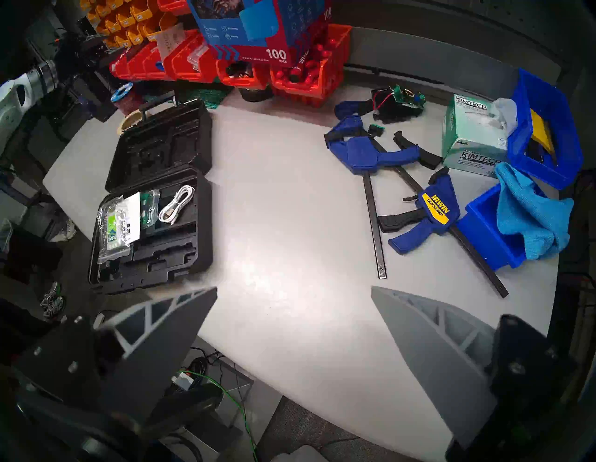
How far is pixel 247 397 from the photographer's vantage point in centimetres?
98.0

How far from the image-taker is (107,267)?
42.1 centimetres

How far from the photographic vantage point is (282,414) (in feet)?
3.23

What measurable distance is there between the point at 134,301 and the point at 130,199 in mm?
1335

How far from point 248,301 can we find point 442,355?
0.34 meters

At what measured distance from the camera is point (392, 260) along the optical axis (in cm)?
34.8

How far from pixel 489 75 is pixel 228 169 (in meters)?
0.55

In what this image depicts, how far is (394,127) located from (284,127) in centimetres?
24.0

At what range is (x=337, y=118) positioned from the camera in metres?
0.49

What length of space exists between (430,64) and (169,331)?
0.55 m

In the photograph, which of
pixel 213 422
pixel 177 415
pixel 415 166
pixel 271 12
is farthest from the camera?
pixel 213 422

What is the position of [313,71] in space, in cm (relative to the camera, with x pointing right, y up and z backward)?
(3.4, 26.9, -36.3)

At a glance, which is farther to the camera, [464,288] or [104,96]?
[104,96]

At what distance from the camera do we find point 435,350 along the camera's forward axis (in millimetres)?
69

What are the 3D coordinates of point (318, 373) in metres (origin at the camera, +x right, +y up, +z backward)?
(0.035, -0.206, -0.307)

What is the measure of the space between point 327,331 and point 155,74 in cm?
74.9

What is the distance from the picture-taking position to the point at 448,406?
0.06 metres

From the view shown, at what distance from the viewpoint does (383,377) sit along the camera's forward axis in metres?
0.29

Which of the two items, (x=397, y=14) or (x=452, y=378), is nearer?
(x=452, y=378)

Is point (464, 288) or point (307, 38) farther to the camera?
point (307, 38)

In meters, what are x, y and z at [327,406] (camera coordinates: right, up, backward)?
(0.046, -0.248, -0.286)

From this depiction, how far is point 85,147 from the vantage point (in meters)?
0.70

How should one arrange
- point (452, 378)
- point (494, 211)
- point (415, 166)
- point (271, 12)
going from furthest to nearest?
point (415, 166) > point (494, 211) > point (271, 12) > point (452, 378)
